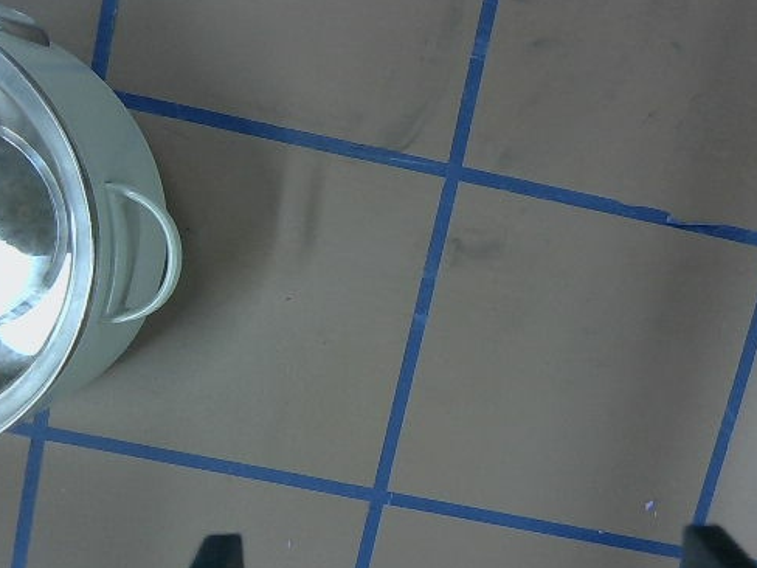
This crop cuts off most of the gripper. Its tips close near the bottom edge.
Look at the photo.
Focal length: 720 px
[request] Does the TCP fall short of the pot @ [114, 269] after 30 cm along its heading?
[reply] nope
[request] With depth held fixed, what translation aligns the gripper with the pot @ [114, 269]? [centimeters] Answer in a sentence.
[reply] Before approaching the pot @ [114, 269], the arm must first move 16.2 cm to the left and 4.3 cm up.
